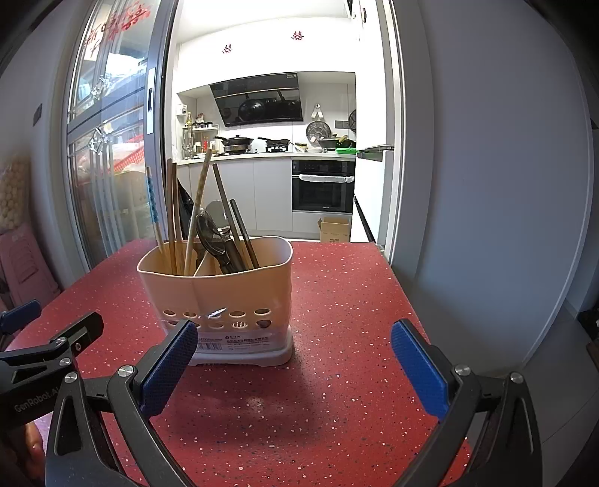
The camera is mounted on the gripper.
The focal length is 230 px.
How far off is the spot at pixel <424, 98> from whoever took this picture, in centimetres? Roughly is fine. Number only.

32

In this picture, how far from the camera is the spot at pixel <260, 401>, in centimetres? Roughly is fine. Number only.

20

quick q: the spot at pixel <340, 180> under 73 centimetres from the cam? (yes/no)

no

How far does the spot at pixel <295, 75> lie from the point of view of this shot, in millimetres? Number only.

1617

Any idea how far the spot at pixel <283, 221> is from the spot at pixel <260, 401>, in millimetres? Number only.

1949

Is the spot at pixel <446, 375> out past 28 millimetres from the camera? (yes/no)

yes

